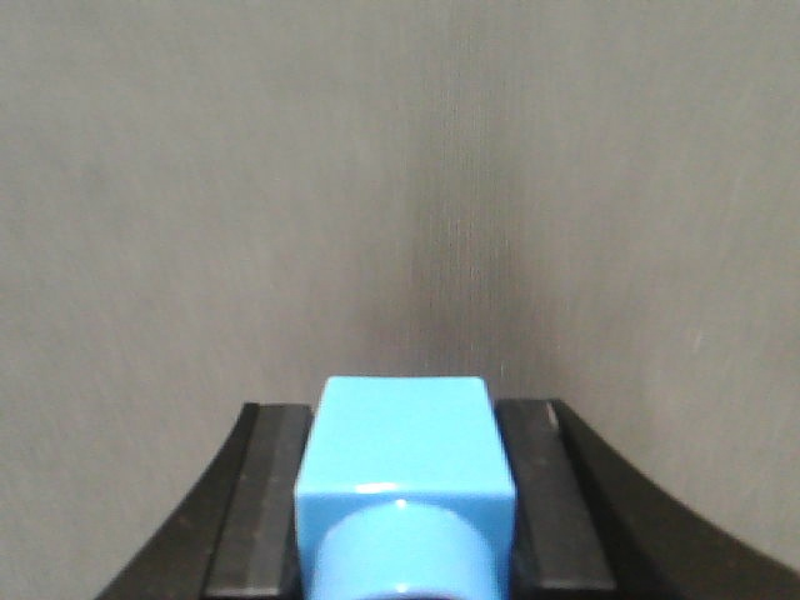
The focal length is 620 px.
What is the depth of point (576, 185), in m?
0.322
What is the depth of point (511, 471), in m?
0.089
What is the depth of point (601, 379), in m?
0.290
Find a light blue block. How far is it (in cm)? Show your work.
Position in the image: (404, 490)
Opposite edges: (295, 488), (514, 488)
Size in the image = 514 - 295 = 219 px
Real size ≈ 2.8 cm
Depth = focal length × real size / size in the image = 620 × 2.8 / 219 = 7.9 cm
